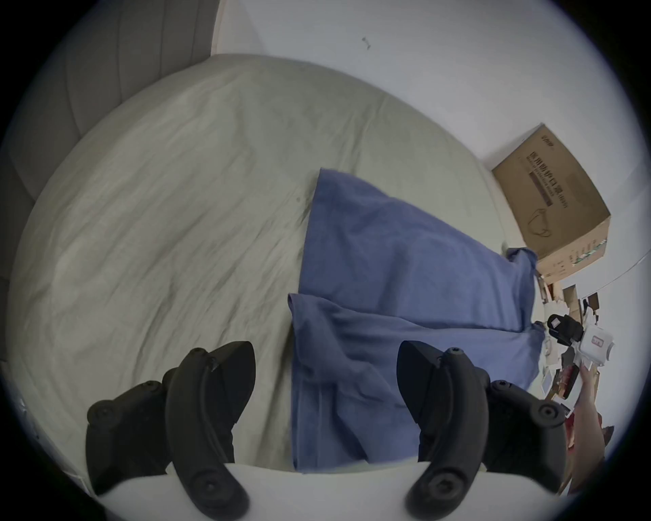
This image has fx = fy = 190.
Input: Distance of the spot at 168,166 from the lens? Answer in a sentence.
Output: The camera is separated from the spot at 168,166 by 6.0 inches.
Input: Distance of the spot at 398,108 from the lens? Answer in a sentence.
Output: The camera is separated from the spot at 398,108 by 18.7 inches.
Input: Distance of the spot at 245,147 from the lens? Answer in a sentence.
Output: The camera is separated from the spot at 245,147 by 7.7 inches.
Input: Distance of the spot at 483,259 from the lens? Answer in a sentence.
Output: The camera is separated from the spot at 483,259 by 11.4 inches.
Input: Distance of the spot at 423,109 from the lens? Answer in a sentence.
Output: The camera is separated from the spot at 423,109 by 23.7 inches.
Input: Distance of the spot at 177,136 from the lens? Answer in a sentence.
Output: The camera is separated from the spot at 177,136 by 6.7 inches.
